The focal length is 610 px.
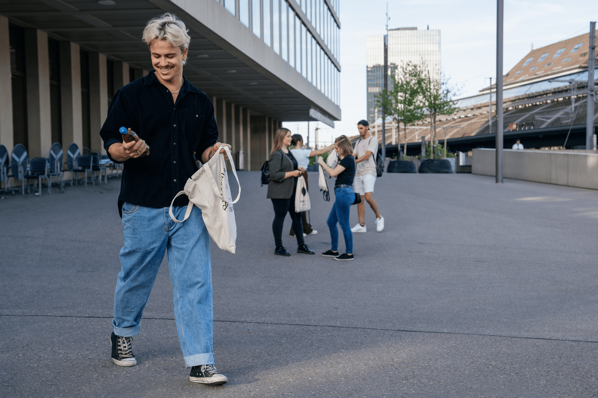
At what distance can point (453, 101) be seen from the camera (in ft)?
143

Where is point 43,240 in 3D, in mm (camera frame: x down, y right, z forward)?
(600, -3651, 8734)

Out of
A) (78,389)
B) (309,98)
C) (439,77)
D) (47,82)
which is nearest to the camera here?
(78,389)

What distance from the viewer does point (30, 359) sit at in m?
3.83

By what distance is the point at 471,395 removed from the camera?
3277 millimetres

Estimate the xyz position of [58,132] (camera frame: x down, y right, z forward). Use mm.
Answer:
(-2315, -8299, 21078)

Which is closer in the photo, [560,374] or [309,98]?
[560,374]

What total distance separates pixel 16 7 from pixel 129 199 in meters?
15.0

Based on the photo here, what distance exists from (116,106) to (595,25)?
1348 inches

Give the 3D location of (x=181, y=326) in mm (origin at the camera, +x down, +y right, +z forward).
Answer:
(714, -654, 3406)

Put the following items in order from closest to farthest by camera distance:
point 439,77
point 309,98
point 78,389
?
point 78,389
point 309,98
point 439,77

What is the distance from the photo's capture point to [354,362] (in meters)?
3.82

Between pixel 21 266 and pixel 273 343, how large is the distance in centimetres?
404

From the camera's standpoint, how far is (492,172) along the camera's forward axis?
27.8 m

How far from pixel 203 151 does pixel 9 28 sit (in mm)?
17012

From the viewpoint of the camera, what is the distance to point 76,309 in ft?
16.8

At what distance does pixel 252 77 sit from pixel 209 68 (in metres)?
3.25

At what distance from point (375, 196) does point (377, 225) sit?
6.68m

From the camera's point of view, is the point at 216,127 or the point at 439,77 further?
the point at 439,77

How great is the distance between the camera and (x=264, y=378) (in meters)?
3.52

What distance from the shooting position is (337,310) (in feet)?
17.2

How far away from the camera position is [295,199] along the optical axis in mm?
8680

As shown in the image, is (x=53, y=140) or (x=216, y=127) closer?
(x=216, y=127)
